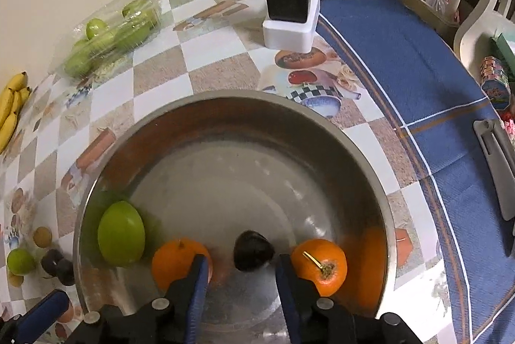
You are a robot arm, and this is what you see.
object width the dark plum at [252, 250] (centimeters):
2.9
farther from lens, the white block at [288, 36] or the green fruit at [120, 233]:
white block
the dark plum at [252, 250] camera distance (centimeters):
14.8
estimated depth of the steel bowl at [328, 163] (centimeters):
14.7
